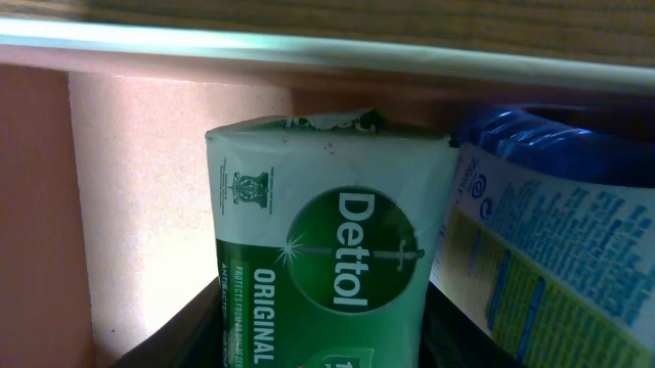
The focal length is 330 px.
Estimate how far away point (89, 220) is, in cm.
13.9
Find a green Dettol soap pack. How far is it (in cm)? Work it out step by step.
Location: (331, 182)
Edges: (217, 239), (436, 239)
Span in the image = 436 - 217 = 219 px
True span ~ 4.4 cm
Distance from the camera = focal length * true span / span in the image = 330 * 4.4 / 219 = 6.6 cm
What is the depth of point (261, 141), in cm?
6.3
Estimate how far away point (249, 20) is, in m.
0.122
